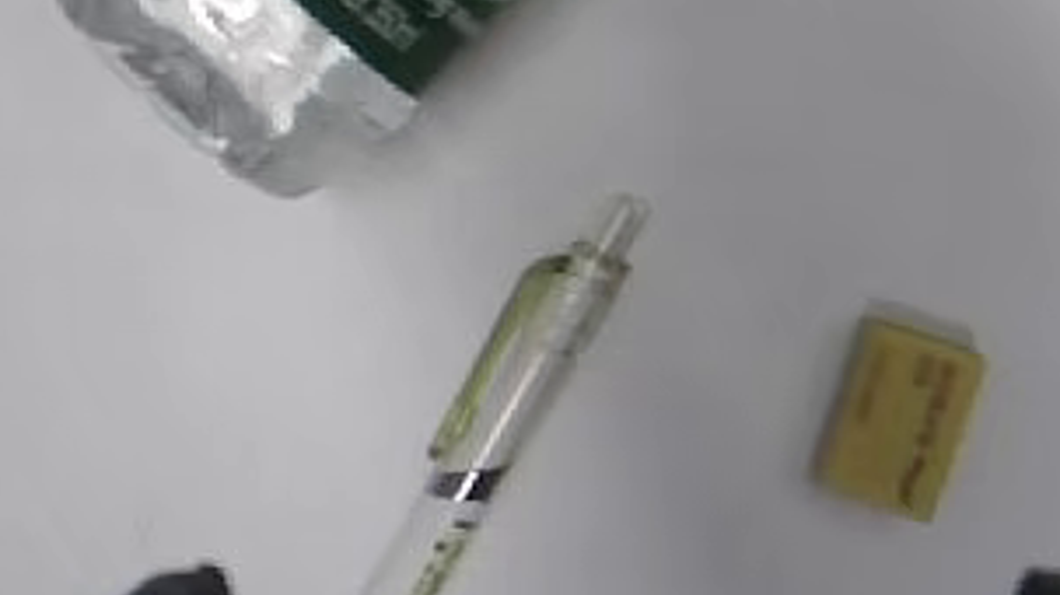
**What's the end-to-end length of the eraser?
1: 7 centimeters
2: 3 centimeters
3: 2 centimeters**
2: 3 centimeters

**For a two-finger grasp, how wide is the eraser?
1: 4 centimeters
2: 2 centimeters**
2: 2 centimeters

